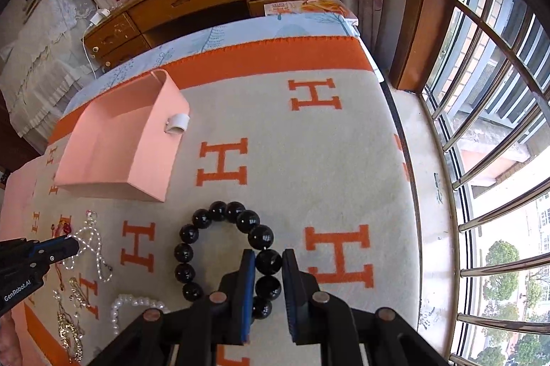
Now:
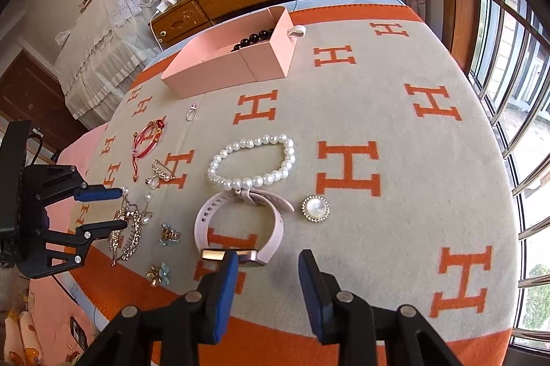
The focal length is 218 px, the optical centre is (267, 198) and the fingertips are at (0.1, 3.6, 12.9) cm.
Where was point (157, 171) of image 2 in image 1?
[75, 294]
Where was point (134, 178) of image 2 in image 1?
[60, 286]
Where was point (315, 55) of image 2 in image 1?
[200, 159]
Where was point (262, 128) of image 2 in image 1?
[144, 282]
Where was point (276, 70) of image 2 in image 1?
[148, 197]
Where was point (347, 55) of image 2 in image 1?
[239, 162]
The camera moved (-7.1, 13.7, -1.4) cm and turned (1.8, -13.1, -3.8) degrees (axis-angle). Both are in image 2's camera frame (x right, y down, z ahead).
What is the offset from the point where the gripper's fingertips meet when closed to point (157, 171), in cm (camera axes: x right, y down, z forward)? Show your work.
Same point in image 1: (75, 294)
Lens distortion: too large to triangulate
Estimated depth ≈ 22.6 cm
Right of the camera ≈ -12.7 cm
Down from the camera ≈ -3.1 cm
From the fingertips = (right, down, depth) - fingertips = (-12.7, -3.1, 22.6) - (0.1, 3.6, 12.9) = (-12.8, -6.7, 9.7) cm
Between the fingers? no
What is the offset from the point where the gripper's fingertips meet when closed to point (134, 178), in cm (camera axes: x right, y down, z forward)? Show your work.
Same point in image 1: (60, 286)
Lens distortion: too large to triangulate
Estimated depth ≈ 25.0 cm
Right of the camera ≈ -17.9 cm
Down from the camera ≈ -2.8 cm
From the fingertips = (right, down, depth) - fingertips = (-17.9, -2.8, 25.0) - (0.1, 3.6, 12.9) = (-18.0, -6.4, 12.1) cm
Between the fingers? no
